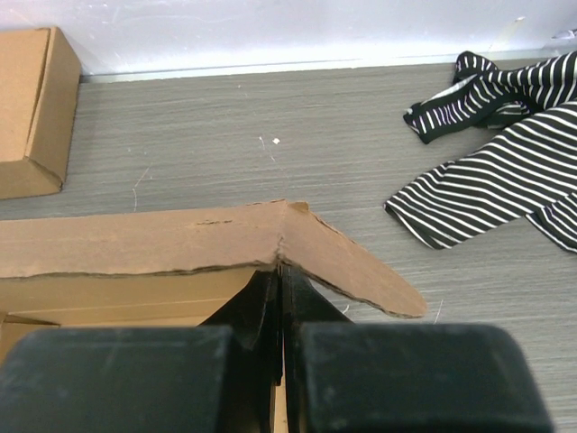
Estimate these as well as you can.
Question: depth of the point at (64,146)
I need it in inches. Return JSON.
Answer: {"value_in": 16.5}

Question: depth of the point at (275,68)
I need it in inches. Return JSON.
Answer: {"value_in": 18.3}

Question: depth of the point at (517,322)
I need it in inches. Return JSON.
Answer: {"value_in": 13.6}

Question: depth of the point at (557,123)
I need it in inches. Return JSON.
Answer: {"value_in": 13.1}

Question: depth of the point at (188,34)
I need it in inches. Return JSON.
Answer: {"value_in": 17.2}

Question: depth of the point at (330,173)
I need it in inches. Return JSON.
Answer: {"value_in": 16.1}

